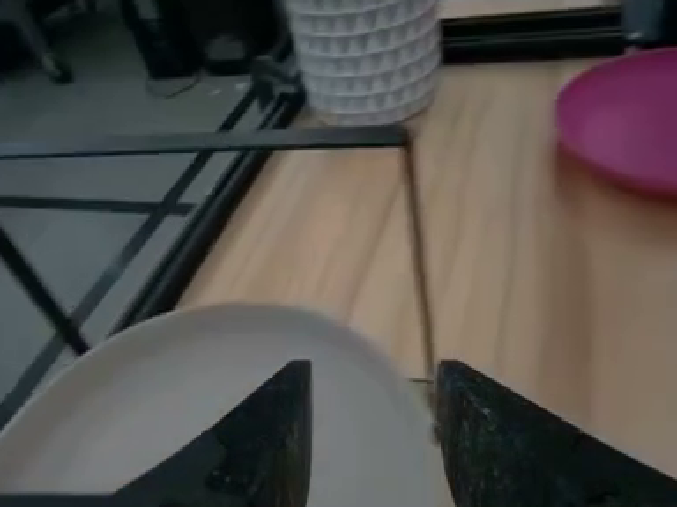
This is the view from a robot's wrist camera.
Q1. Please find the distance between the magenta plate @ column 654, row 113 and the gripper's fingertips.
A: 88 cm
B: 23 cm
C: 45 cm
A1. C: 45 cm

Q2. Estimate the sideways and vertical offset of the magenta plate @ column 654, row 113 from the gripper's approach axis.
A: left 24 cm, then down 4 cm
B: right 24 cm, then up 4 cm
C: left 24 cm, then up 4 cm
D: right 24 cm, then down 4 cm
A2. B: right 24 cm, then up 4 cm

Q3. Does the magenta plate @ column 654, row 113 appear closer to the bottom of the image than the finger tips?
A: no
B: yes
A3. A: no

